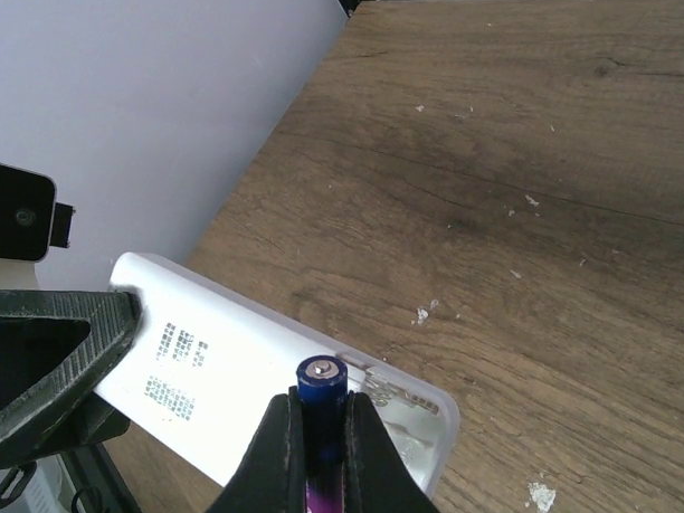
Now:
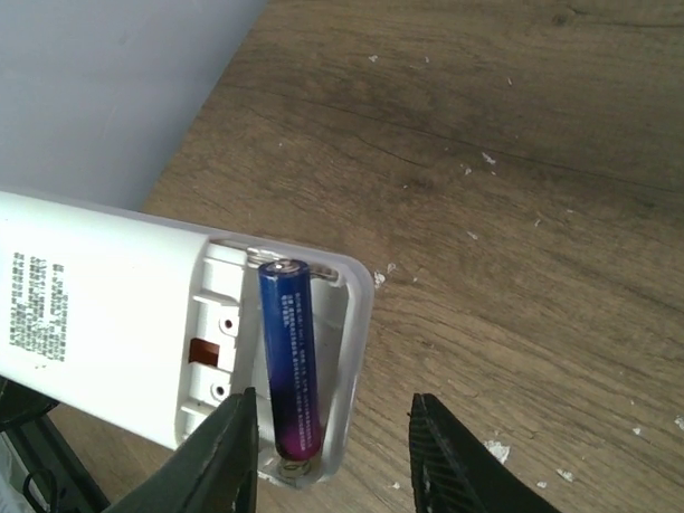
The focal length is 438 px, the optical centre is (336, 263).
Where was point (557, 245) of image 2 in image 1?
[602, 285]
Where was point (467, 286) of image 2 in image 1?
[511, 324]
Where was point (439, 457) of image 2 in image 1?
on the gripper
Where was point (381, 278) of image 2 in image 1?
[424, 314]
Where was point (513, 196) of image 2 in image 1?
[557, 236]
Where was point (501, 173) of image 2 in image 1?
[544, 215]
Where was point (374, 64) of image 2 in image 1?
[421, 113]
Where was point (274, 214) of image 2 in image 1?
[321, 250]
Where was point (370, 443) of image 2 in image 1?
hidden
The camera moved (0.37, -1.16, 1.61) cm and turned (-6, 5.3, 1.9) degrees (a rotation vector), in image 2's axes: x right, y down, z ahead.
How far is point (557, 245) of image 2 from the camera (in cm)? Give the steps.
Match in image 1: (602, 285)
Lens distortion: small
Without the rotation = (602, 285) rotated by (6, -5.3, -1.9) degrees = (549, 231)
Disparity in y = 231 - 245 = -14 px
Pixels from centre = 231 - 263 = -32 px
Depth = (focal length * move down - pixels from centre * move ahead) / disparity = (438 * (-1.16) - (-32) * 1.61) / (-14) = (-508.08 - (-51.52)) / (-14) = -456.56 / (-14) = 32.6 cm
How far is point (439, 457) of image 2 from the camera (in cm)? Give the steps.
Match in image 1: it moves with the camera, so can't triangulate
Estimated depth ~ 6.7 cm
